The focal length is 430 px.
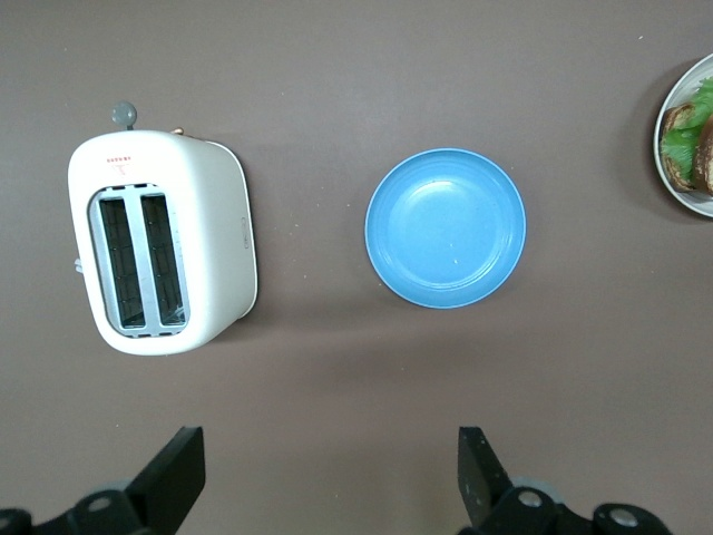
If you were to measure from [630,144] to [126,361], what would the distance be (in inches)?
28.69

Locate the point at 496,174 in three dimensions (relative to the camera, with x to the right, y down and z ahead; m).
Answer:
(0.166, -0.119, 0.524)

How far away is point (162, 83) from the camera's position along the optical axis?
54.1 centimetres

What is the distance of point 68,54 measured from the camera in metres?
0.54

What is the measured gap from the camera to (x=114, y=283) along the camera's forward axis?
1.388ft

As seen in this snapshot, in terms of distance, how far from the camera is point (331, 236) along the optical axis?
1.854 feet

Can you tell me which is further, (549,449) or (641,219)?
(549,449)

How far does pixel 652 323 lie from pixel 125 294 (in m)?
0.64

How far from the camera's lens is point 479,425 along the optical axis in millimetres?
603

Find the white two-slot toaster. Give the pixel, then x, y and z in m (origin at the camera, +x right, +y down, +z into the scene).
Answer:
(162, 244), at (-0.199, -0.028, 0.433)

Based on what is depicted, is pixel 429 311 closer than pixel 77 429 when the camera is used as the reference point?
Yes

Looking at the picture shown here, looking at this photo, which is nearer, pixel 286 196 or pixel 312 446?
pixel 286 196

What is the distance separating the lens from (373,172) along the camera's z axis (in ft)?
1.80

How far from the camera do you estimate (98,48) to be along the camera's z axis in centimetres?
53.7

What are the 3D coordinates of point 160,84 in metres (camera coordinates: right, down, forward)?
(-0.252, -0.238, 0.541)

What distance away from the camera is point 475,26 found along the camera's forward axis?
1.679 feet

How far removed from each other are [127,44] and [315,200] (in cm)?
30.4

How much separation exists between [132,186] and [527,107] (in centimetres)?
45.4
